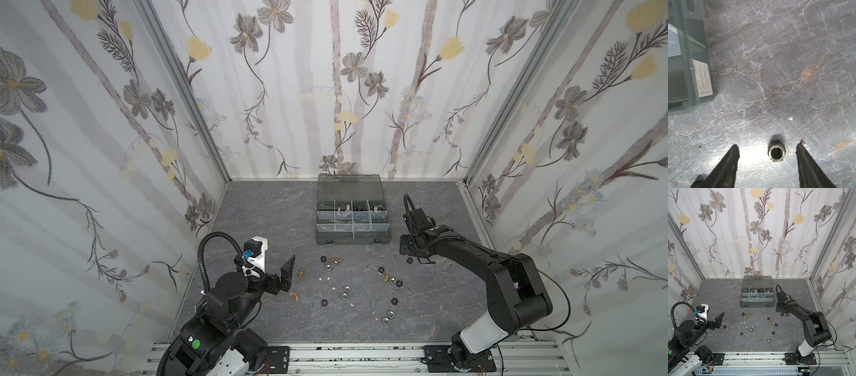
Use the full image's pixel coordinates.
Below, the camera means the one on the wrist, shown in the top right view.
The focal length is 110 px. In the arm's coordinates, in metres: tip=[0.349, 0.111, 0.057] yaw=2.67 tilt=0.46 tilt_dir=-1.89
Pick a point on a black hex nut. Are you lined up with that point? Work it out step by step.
Black hex nut: pixel (776, 150)
Spot straight below the gripper: (767, 129)
Offset right in the picture ≈ 0.012 m
Offset up in the picture ≈ -0.023 m
Picture right, in the arm's axes = (cos(yaw), sin(yaw)) = (cos(2.67), sin(2.67)) = (-0.891, 0.454)
Picture up, in the arm's axes = (-sin(yaw), cos(yaw)) = (-0.454, -0.891)
Move = offset right × picture right + offset up × picture up = 0.012 × (-0.891, 0.454) + (-0.023) × (-0.454, -0.891) = (0.000, 0.026) m
New position = tip + move = (0.349, 0.111) + (0.000, 0.026) = (0.349, 0.137) m
Length of the move = √(0.000² + 0.026²) = 0.026 m
Lined up (within 0.02 m)? 0.026 ≥ 0.02, so no
